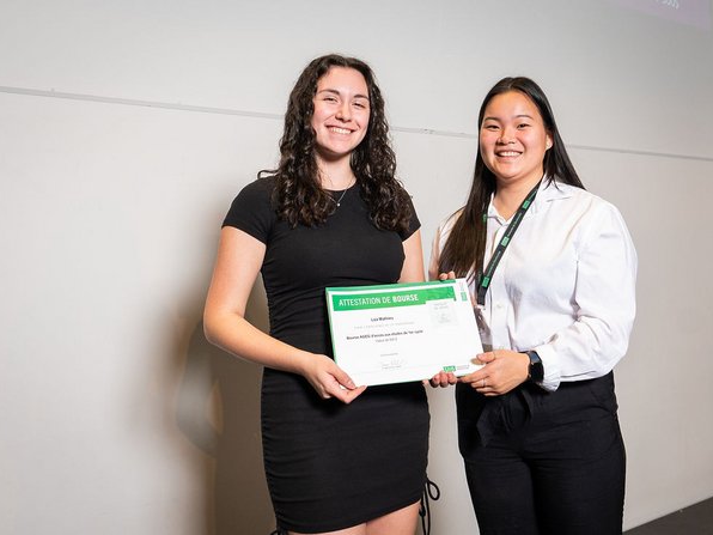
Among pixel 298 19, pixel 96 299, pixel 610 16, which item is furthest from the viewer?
pixel 610 16

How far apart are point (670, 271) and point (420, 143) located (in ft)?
5.51

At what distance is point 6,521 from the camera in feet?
5.58

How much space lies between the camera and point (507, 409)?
139 cm

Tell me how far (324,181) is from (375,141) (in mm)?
175

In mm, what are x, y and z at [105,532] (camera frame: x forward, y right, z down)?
(1841, -752, 793)

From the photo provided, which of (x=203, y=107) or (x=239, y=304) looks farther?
(x=203, y=107)

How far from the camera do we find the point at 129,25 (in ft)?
6.08

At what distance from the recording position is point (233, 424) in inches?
81.1

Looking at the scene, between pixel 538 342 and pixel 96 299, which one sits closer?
pixel 538 342

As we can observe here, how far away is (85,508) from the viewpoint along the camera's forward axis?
181 cm

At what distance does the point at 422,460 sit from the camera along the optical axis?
1.39m

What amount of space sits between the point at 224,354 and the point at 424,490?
2.92 feet

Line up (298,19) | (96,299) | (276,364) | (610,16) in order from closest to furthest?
1. (276,364)
2. (96,299)
3. (298,19)
4. (610,16)

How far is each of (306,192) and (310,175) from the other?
53mm

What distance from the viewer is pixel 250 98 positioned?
2060 millimetres

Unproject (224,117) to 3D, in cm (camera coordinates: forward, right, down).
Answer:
(201, -43, -49)

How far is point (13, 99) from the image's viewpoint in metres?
1.70

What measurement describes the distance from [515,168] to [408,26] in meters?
1.22

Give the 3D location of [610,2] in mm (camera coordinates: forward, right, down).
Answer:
(3063, 1279, -1330)

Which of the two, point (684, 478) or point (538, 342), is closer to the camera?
point (538, 342)

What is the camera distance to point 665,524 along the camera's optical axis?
3018 millimetres

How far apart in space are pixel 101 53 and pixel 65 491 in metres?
1.29
